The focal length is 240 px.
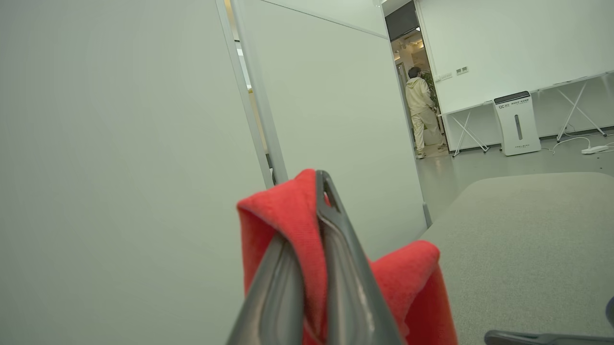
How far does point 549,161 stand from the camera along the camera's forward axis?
2.049 metres

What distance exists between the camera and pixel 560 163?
1.935m

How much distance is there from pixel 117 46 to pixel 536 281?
0.938m

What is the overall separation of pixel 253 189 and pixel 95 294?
37.5 cm

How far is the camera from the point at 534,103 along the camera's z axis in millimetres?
2549

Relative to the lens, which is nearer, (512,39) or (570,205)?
(570,205)

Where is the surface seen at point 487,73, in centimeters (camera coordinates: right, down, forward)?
(226.8, -117.0, 289.9)

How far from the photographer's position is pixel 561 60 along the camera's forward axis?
2290 mm

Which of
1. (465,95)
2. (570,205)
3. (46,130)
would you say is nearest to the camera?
(46,130)

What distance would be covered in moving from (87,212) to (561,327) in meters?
0.800

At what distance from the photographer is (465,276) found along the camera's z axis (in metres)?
0.488

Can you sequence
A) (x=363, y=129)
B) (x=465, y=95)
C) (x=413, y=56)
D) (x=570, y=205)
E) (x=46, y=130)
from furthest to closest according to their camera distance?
(x=413, y=56) → (x=465, y=95) → (x=363, y=129) → (x=570, y=205) → (x=46, y=130)

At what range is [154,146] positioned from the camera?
1.616ft

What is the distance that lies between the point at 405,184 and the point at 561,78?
103.62 inches

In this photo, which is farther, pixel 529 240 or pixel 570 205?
pixel 570 205

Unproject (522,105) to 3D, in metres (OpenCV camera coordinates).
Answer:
(2.138, -0.597, 2.266)

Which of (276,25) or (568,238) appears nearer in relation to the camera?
(568,238)

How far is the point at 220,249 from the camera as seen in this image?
22.15 inches

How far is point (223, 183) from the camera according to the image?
58.6 cm

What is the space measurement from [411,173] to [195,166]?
111.6 centimetres

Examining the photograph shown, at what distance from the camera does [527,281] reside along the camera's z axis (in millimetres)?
424

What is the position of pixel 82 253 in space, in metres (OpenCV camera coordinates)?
(-0.395, 0.156, 0.393)

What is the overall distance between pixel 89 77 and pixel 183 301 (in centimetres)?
48.7
